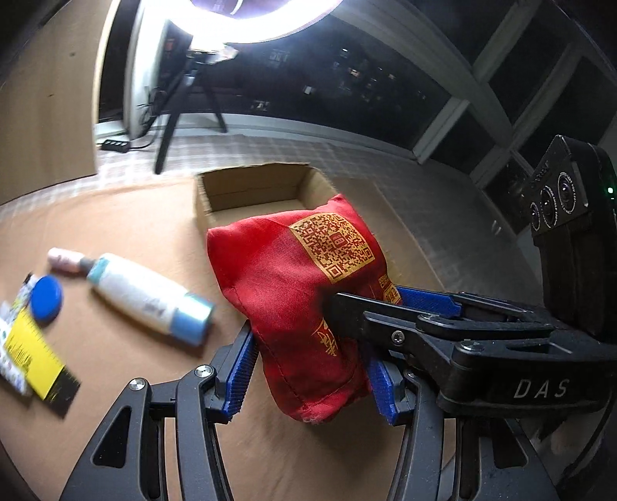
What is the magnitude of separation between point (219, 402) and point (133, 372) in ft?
0.523

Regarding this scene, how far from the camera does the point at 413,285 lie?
347mm

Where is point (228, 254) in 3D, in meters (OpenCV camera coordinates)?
(-0.037, -0.004, 0.104)

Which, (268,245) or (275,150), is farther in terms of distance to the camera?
(275,150)

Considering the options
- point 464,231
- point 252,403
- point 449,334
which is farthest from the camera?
point 464,231

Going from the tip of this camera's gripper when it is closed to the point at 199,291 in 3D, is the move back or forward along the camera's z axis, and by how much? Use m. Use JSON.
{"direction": "forward", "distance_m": 0.090}

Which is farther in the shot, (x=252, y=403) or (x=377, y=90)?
(x=377, y=90)

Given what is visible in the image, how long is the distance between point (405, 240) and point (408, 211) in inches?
4.57

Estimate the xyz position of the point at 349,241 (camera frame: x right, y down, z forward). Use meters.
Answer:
(0.021, -0.011, 0.118)

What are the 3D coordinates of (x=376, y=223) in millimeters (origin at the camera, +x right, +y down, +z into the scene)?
(120, -68, 399)

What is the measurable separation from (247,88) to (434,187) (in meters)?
0.629

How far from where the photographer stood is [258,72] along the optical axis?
354 millimetres

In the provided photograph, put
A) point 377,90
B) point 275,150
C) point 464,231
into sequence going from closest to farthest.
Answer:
1. point 275,150
2. point 377,90
3. point 464,231

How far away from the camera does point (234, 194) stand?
0.898ft

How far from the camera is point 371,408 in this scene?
8.38 inches

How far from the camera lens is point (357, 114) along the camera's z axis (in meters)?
0.538

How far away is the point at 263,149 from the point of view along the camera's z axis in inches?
16.17

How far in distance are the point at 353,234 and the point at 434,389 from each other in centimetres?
8.4

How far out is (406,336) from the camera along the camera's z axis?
0.075 metres

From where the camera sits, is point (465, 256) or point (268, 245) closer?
point (268, 245)

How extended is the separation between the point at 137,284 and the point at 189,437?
178 millimetres

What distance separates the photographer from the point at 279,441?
0.166m

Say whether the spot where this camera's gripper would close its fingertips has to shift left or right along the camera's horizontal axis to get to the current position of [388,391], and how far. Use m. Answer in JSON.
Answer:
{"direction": "right", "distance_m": 0.026}

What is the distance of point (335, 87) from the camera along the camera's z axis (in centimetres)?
44.5

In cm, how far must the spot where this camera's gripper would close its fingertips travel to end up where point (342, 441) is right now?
15.5

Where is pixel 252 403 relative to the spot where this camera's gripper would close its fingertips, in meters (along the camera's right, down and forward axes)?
(-0.050, 0.091, 0.049)

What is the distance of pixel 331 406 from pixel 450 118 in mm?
885
